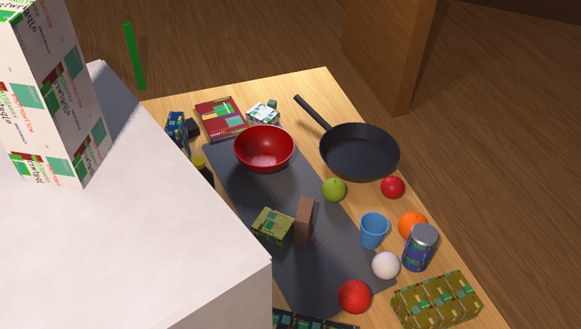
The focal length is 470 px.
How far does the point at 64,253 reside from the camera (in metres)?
0.43

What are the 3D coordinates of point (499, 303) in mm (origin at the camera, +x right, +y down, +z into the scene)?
(898, 595, 2021)

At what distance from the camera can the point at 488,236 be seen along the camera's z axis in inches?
89.11

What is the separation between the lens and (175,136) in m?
1.24

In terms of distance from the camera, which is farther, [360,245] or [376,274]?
[360,245]

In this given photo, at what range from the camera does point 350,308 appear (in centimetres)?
103.2

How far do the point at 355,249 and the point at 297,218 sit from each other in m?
0.18

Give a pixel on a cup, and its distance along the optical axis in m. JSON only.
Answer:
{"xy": [375, 227], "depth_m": 1.207}

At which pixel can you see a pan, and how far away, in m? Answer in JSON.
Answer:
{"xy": [355, 149], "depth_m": 1.446}

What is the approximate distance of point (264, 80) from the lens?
5.535ft

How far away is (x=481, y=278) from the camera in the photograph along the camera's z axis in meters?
2.10

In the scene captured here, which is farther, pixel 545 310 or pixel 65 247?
pixel 545 310

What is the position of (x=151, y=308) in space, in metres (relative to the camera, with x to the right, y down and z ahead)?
(-0.115, 0.120, 0.391)

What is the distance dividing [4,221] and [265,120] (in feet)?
3.50

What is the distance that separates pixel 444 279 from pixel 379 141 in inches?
20.20

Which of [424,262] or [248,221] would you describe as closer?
[424,262]

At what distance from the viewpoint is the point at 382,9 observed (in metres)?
2.68

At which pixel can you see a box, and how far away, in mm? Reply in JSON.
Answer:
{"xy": [436, 302], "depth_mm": 1034}

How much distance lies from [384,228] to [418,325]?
0.842 feet

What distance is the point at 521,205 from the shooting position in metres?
2.40
